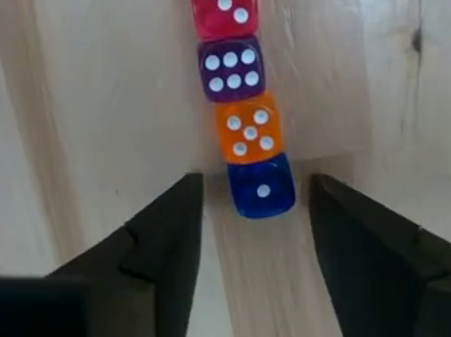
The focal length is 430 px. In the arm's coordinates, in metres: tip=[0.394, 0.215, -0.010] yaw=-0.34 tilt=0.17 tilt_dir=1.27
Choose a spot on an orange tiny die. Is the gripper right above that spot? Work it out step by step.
Orange tiny die: at (247, 117)
Going straight down, the gripper lands at: (262, 192)
Gap right in the image: about -0.005 m
Gap up in the image: about 0.021 m
Image right, in the arm's axes = (cos(yaw), sin(yaw)) = (cos(-0.34), sin(-0.34)) = (0.943, -0.333)
Image up, in the arm's axes = (-sin(yaw), cos(yaw)) = (0.333, 0.943)
Move = gap right * image right + gap up * image up = -0.005 * (0.943, -0.333) + 0.021 * (0.333, 0.943) = (0.002, 0.021) m
Goal = tip + move = (0.394, 0.215) + (0.002, 0.021) = (0.396, 0.236) m
Distance to move = sqrt(0.002^2 + 0.021^2) = 0.021 m
Lined up (within 0.02 m)? 0.021 >= 0.02, so no
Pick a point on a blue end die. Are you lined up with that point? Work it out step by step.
Blue end die: at (261, 181)
Going straight down, the gripper lands at: (262, 192)
Gap right in the image: about -0.001 m
Gap up in the image: about 0.007 m
Image right, in the arm's axes = (cos(yaw), sin(yaw)) = (cos(-0.34), sin(-0.34)) = (0.943, -0.333)
Image up, in the arm's axes = (-sin(yaw), cos(yaw)) = (0.333, 0.943)
Move = gap right * image right + gap up * image up = -0.001 * (0.943, -0.333) + 0.007 * (0.333, 0.943) = (0.001, 0.007) m
Goal = tip + move = (0.394, 0.215) + (0.001, 0.007) = (0.395, 0.222) m
Distance to move = sqrt(0.001^2 + 0.007^2) = 0.007 m
Lined up (within 0.02 m)? 0.007 < 0.02, so yes
